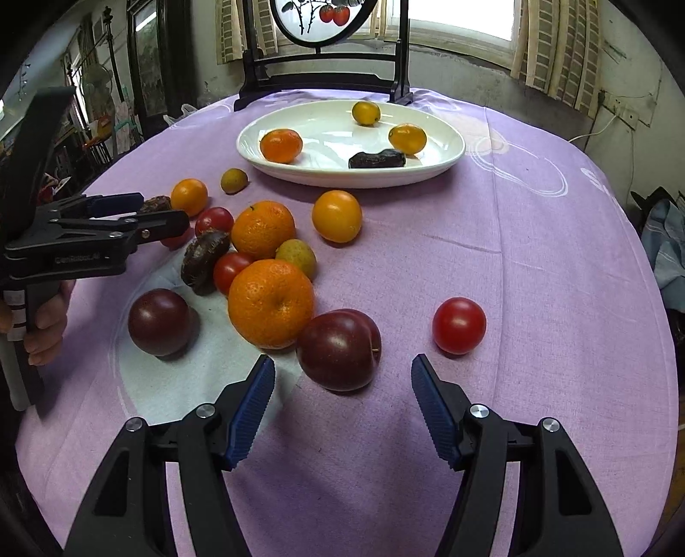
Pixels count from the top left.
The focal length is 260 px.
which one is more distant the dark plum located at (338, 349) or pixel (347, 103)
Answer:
Pixel (347, 103).
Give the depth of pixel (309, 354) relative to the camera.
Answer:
Approx. 10.9 cm.
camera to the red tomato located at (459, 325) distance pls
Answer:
Approx. 12.2 cm.
